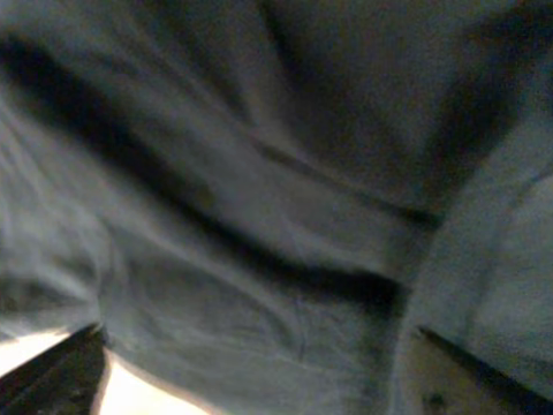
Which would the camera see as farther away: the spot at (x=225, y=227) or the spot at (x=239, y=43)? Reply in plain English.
The spot at (x=225, y=227), by depth.
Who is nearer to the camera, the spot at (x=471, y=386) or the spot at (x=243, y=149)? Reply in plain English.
The nearer one is the spot at (x=471, y=386).
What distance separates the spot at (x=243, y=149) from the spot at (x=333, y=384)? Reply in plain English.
Estimated: 11.5cm.
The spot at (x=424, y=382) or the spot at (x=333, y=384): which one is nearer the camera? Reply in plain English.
Looks like the spot at (x=424, y=382).
